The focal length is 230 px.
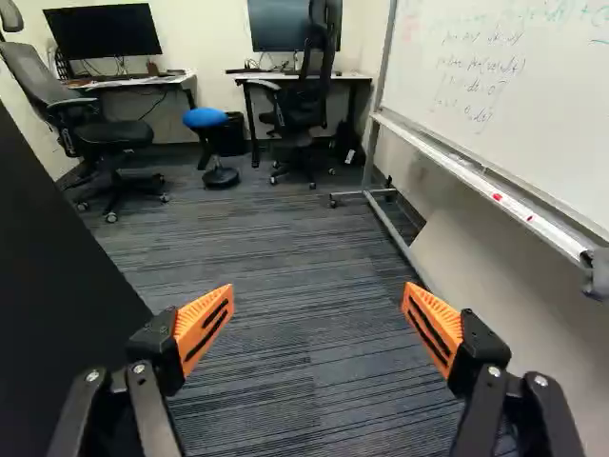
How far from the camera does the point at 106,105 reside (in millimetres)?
2263

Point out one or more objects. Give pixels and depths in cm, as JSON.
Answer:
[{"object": "blue stool", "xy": [206, 117], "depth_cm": 164.4}]

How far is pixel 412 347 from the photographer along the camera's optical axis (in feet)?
3.245

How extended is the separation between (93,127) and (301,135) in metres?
1.499

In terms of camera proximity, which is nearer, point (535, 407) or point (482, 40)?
point (535, 407)

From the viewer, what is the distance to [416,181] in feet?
5.205

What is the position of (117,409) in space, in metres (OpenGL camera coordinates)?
(-0.091, -0.080, -0.103)

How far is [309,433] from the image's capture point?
76.6cm

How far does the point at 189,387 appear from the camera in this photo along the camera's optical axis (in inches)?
33.92

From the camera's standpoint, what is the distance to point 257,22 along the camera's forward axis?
6.027 feet

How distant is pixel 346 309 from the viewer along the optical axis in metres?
1.122

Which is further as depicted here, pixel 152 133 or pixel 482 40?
pixel 152 133

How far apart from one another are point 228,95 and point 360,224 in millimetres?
2026

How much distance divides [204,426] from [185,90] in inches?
100.29

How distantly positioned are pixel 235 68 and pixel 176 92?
66.5cm

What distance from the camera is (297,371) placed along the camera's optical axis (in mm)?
912

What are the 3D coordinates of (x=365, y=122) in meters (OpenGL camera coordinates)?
(0.559, 1.230, -2.358)

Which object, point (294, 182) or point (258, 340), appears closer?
point (258, 340)
